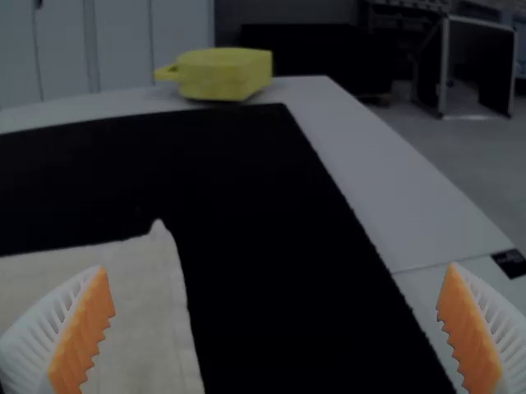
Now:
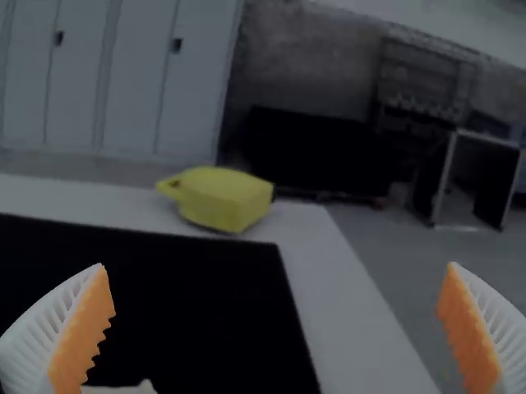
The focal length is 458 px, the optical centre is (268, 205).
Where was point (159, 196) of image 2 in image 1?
[159, 88]
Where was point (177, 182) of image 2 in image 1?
[176, 67]
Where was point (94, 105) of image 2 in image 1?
[85, 53]
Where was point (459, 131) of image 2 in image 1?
[450, 17]
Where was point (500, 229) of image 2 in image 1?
[508, 116]
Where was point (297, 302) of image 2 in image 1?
[314, 145]
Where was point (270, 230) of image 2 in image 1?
[276, 96]
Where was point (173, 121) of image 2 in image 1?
[166, 53]
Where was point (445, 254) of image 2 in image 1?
[461, 141]
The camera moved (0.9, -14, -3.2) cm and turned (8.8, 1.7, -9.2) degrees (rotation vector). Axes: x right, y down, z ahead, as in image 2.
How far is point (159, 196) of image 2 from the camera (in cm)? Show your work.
Match in image 1: (159, 88)
Lens distortion: too large to triangulate
Depth by eye ≈ 110.0 cm
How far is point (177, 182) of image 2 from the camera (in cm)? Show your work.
Match in image 1: (176, 67)
Lens distortion: too large to triangulate
Depth by eye ≈ 105.4 cm
